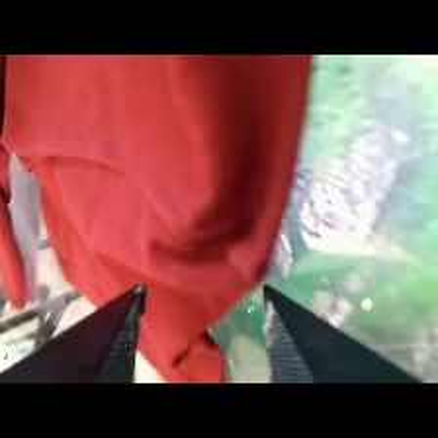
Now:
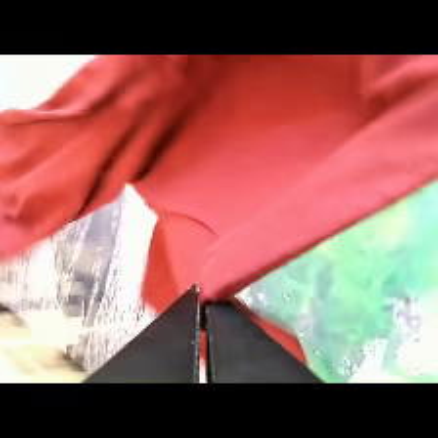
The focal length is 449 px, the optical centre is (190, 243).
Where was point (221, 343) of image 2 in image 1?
on the gripper
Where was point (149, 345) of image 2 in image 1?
on the gripper
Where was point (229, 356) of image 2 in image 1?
on the gripper
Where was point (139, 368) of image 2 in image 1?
on the gripper
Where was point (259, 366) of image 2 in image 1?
on the gripper
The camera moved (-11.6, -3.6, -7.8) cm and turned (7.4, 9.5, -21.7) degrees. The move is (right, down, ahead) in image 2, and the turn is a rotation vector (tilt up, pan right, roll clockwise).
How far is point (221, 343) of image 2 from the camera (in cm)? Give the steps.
Match in image 1: it moves with the camera, so can't triangulate
Depth ≈ 11.9 cm
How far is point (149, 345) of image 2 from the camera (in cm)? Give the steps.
Match in image 1: it moves with the camera, so can't triangulate
Depth ≈ 11.5 cm
